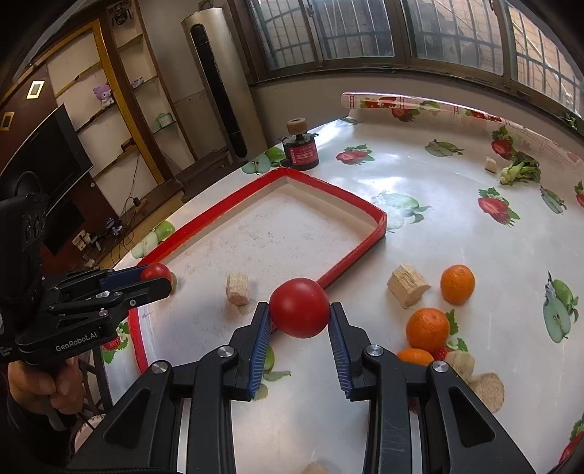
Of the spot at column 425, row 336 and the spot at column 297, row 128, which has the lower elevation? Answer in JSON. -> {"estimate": "spot at column 425, row 336"}
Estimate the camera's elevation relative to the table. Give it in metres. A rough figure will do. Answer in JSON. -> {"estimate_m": 0.19}
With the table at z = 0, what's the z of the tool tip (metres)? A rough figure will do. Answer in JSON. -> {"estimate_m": 0.07}
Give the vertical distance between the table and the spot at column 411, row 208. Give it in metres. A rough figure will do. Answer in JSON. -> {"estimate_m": 0.00}
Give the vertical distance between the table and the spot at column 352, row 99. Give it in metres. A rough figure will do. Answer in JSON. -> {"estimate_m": 0.08}
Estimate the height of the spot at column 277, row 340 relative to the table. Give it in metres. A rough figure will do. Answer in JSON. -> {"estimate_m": 0.00}
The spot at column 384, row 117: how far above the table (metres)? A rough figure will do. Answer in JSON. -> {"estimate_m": 0.02}
